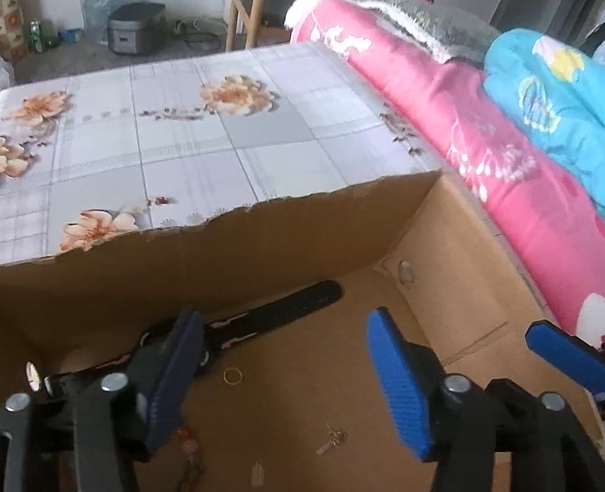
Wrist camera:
**Question:** how much further is point (551, 192) than point (182, 138) from the cam
(Unit: mm) Number only.
**Answer:** 67

**Question:** Point (449, 311) — depth? (Unit: mm) Number only.
**Answer:** 240

**Question:** Please identify which of point (492, 425) and point (444, 92) is nearest the camera.
**Answer:** point (492, 425)

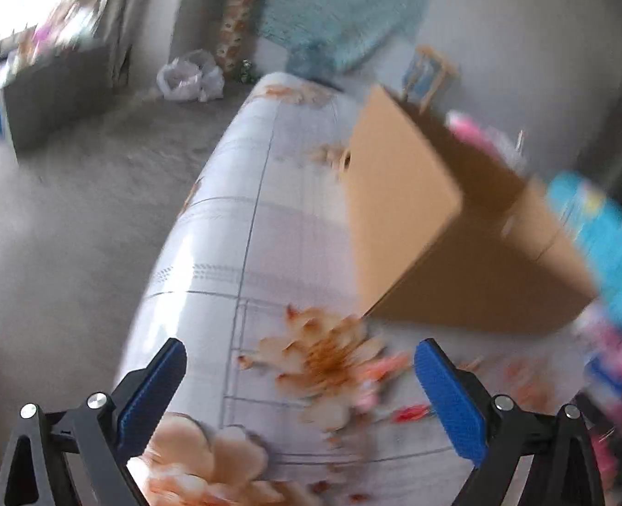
**Question:** how much further is point (508, 118) than point (420, 417) from the cam
(Unit: mm) Number only.
**Answer:** 1623

**Question:** Point (130, 114) — depth? (Unit: mm) Number only.
**Answer:** 1071

**Question:** Please identify which of point (134, 270) and point (200, 167) is nearest the camera.
**Answer:** point (134, 270)

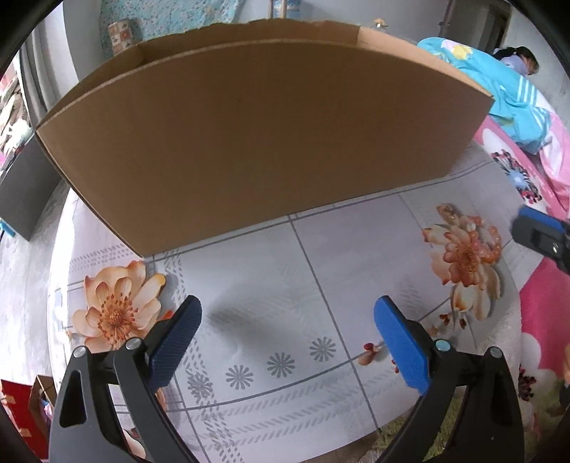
**Question:** how much further is point (211, 228) than point (418, 80) from the cam
(Unit: mm) Number only.
**Answer:** 60

**Question:** Point (128, 316) — depth? (Unit: mm) Number only.
**Answer:** 109

**Question:** Please identify which of point (436, 93) and point (325, 245) is nearest the camera.
**Answer:** point (436, 93)

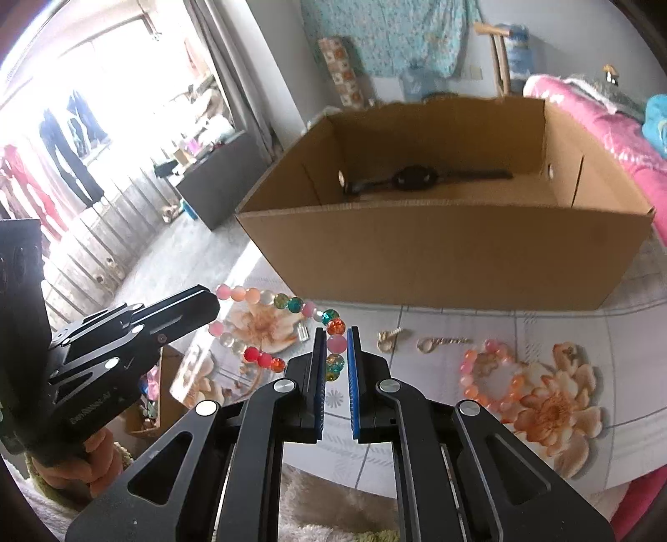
**Question:** how much further is point (505, 120) than point (392, 383) from the cam
(Unit: mm) Number only.
**Answer:** 163

**Question:** Point (387, 62) — depth? (Unit: mm) Number only.
**Answer:** 1462

**Question:** Please identify which of point (127, 282) and point (505, 103) is nearest the camera.
**Answer:** point (505, 103)

